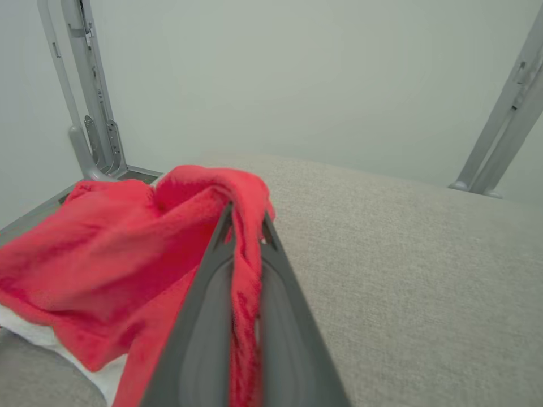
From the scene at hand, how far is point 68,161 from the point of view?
0.735m

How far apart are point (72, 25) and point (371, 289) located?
92.1 cm

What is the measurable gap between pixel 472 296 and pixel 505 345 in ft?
0.131

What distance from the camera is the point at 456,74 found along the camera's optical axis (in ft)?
1.841

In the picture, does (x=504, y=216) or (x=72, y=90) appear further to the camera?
(x=72, y=90)

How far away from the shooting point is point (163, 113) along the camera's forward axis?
769 millimetres

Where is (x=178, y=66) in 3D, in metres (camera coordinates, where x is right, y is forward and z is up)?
(-0.239, 0.678, 0.357)

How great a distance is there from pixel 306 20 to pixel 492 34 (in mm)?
335

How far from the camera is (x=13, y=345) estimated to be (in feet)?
0.533

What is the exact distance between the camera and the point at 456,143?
0.633 m

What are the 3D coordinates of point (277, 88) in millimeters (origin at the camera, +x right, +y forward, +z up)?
(14, 656, 275)

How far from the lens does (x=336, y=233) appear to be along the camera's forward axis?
284 millimetres

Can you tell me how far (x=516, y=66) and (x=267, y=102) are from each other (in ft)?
1.580

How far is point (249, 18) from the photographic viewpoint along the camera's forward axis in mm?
584

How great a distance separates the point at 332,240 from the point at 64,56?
0.832 metres

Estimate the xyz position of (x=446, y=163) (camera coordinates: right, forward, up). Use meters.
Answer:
(0.391, 0.663, 0.091)

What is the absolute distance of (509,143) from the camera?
60.5cm

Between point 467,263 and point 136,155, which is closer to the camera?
point 467,263

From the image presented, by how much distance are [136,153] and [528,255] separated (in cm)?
94.4

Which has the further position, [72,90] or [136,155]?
[136,155]

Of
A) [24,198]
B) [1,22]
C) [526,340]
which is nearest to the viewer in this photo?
[526,340]

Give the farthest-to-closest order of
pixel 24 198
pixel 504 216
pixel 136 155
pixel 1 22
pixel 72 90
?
pixel 136 155
pixel 72 90
pixel 24 198
pixel 1 22
pixel 504 216

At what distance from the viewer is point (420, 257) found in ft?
0.877
